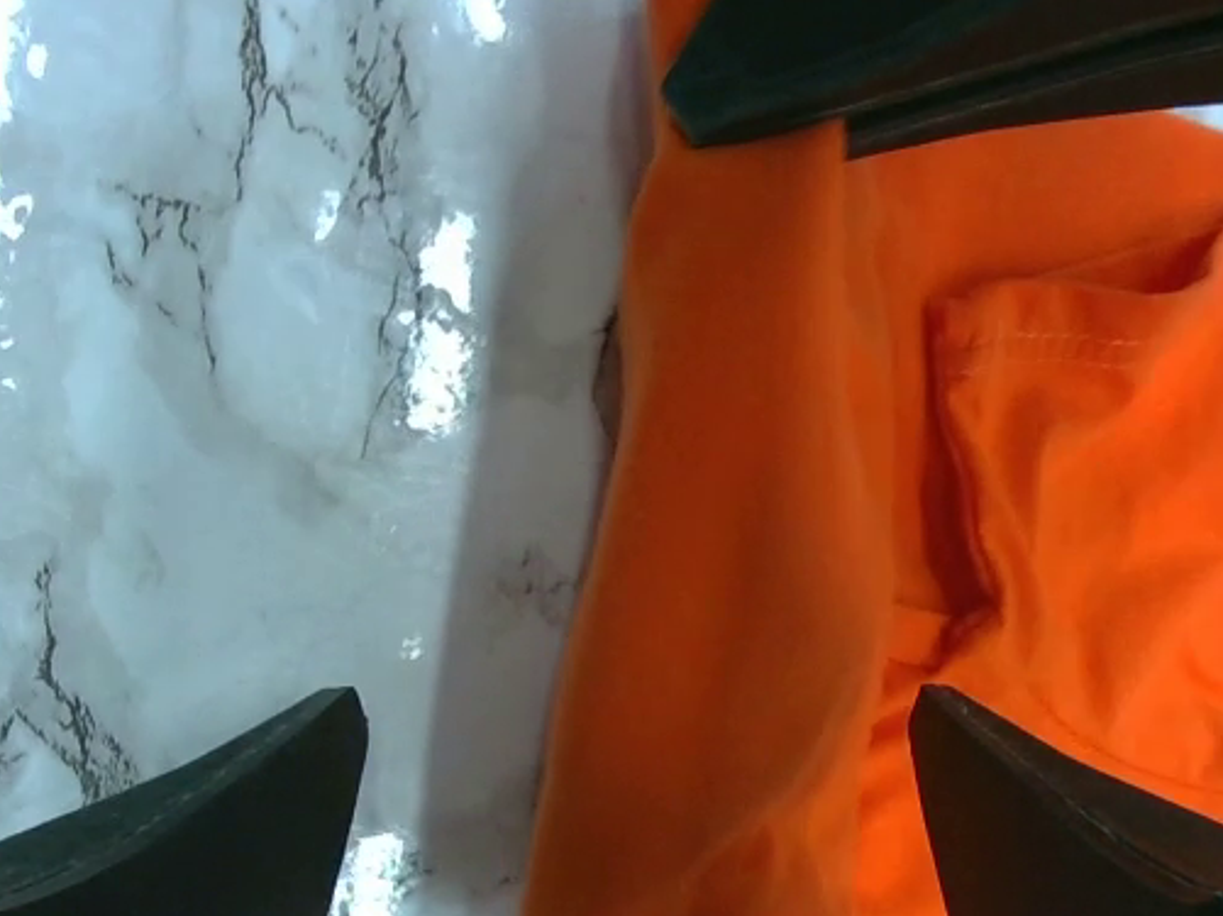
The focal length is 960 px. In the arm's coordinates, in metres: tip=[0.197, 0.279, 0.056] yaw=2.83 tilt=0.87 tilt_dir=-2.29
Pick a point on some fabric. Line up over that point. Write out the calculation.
Fabric: pixel (1048, 421)
Spot straight below the gripper: (634, 710)
Error right in the picture ≈ 0.112 m
Error up in the picture ≈ 0.049 m
Picture right, in the arm's axes = (cos(yaw), sin(yaw)) = (cos(2.83), sin(2.83)) = (-0.952, 0.307)
Picture up, in the arm's axes = (-sin(yaw), cos(yaw)) = (-0.307, -0.952)
Move = error right × picture right + error up × picture up = 0.112 × (-0.952, 0.307) + 0.049 × (-0.307, -0.952) = (-0.122, -0.012) m
Goal = tip + move = (0.197, 0.279) + (-0.122, -0.012) = (0.075, 0.267) m
Length of the move = √((-0.122)² + (-0.012)²) = 0.123 m
Lined up before moving (within 0.02 m)? 0.123 ≥ 0.02, so no
